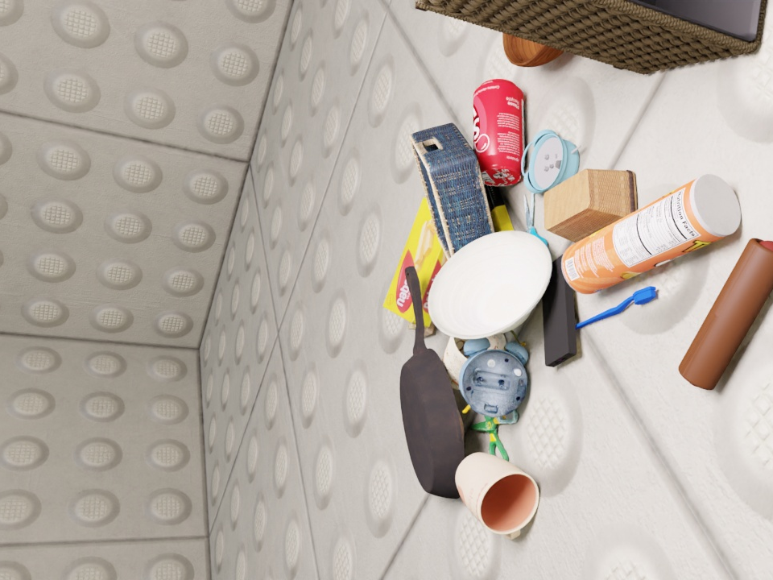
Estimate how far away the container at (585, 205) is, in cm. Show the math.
Edge pixels: (544, 225), (635, 177)
Actual size ≈ 12.3 cm
Size in pixels = √((635 − 544)² + (225 − 177)²) = 103 px
Focal length ≈ 740 px
Depth = focal length × actual size / size in pixels = 740 × 12.3 / 103 = 88.4 cm
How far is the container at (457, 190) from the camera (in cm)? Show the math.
Edge pixels: (434, 126), (467, 244)
Actual size ≈ 17.6 cm
Size in pixels = √((467 − 434)² + (244 − 126)²) = 123 px
Depth = focal length × actual size / size in pixels = 740 × 17.6 / 123 = 105.9 cm
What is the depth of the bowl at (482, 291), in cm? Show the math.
Edge pixels: (431, 284), (548, 284)
Actual size ≈ 15.4 cm
Size in pixels = 548 − 431 = 117 px
Depth = focal length × actual size / size in pixels = 740 × 15.4 / 117 = 97.4 cm
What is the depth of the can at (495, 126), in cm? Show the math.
Edge pixels: (497, 78), (499, 186)
Actual size ≈ 15.7 cm
Size in pixels = √((499 − 497)² + (186 − 78)²) = 108 px
Depth = focal length × actual size / size in pixels = 740 × 15.7 / 108 = 107.6 cm
